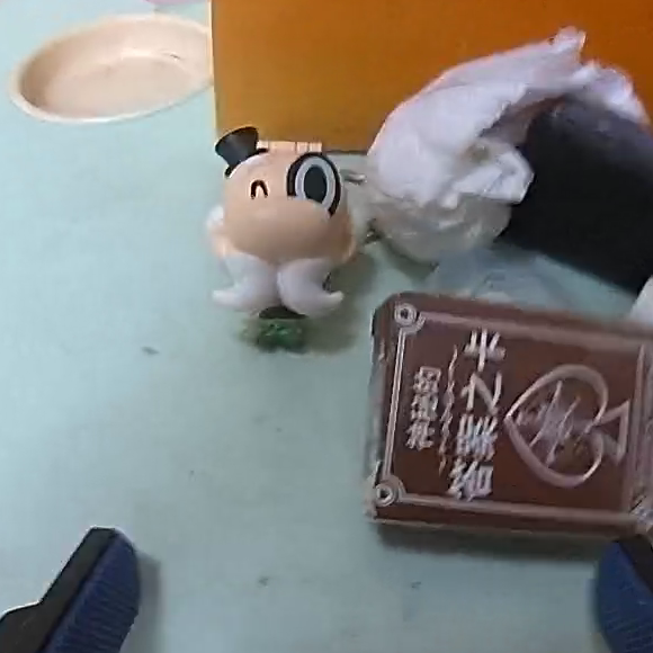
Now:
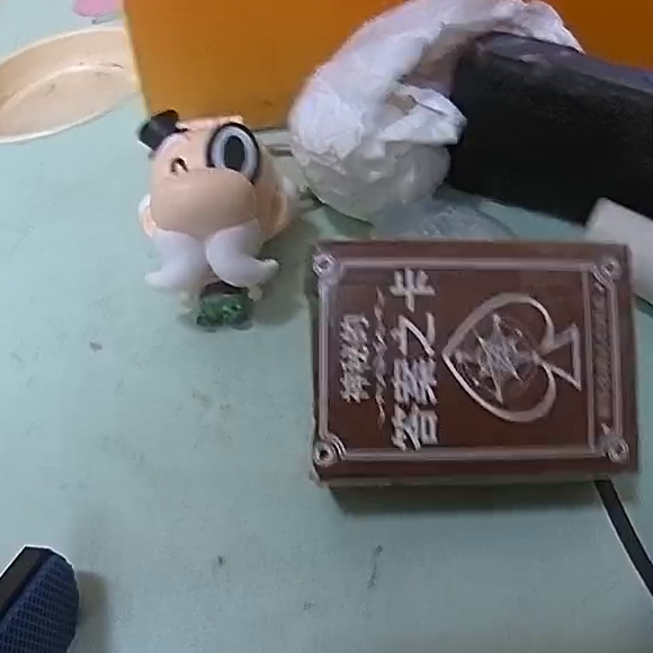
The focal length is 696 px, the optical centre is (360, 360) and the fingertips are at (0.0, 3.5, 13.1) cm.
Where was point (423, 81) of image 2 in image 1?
[500, 136]
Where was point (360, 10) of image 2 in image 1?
[445, 54]
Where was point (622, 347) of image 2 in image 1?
out of view
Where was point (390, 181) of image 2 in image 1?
[457, 231]
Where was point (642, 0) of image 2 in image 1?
out of view
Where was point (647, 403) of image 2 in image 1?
out of view
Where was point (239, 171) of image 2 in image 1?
[320, 203]
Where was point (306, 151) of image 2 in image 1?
[382, 190]
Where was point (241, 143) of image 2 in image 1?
[322, 174]
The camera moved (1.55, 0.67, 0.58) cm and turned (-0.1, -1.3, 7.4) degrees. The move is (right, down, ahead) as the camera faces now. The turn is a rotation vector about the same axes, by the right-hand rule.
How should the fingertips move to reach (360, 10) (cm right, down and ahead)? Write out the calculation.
Same point in image 1: (445, 54)
Lens distortion: too large to triangulate
Depth ≈ 16.6 cm
Right of the camera ≈ 0.0 cm
Down from the camera ≈ -9.2 cm
From the fingertips = (right, down, depth) - fingertips = (0.0, -9.2, 16.6) - (0.0, 3.5, 13.1) = (0.0, -12.7, 3.5) cm
If I closed now, would that point be between the fingertips? no
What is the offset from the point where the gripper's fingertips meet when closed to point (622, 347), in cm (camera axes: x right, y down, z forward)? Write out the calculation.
Same point in image 1: out of view, so can't triangulate
Depth ≈ 11.1 cm
Right of the camera ≈ 4.4 cm
Down from the camera ≈ -0.2 cm
From the fingertips = (right, down, depth) - fingertips = (4.4, -0.2, 11.1) - (0.0, 3.5, 13.1) = (4.4, -3.7, -2.0) cm
If I closed now, would that point be between the fingertips? no
